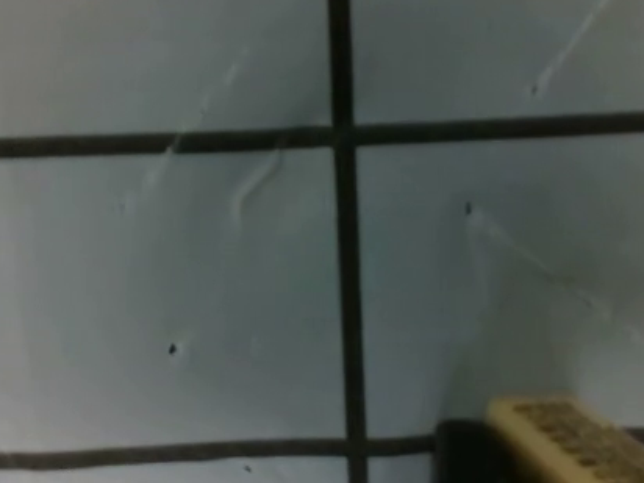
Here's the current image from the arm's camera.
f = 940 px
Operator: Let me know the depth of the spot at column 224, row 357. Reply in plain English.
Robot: The range from the camera to the spot at column 224, row 357 is 133 mm.
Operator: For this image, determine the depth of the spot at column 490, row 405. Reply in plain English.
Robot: Relative to the camera, the spot at column 490, row 405 sits at a depth of 131 mm.
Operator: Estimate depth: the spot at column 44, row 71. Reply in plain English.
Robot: The spot at column 44, row 71 has a depth from the camera of 126 mm.
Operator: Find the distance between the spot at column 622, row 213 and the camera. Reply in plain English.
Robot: Measured from the camera, the spot at column 622, row 213 is 129 mm away.
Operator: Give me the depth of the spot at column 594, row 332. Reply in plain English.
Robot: The distance between the lens and the spot at column 594, row 332 is 132 mm.
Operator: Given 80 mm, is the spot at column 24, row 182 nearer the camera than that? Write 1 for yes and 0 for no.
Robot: 0
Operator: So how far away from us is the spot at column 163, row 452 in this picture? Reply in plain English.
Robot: From the lens, the spot at column 163, row 452 is about 135 mm away.
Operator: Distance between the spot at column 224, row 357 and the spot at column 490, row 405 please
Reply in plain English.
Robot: From the spot at column 224, row 357 to the spot at column 490, row 405 it is 38 mm.
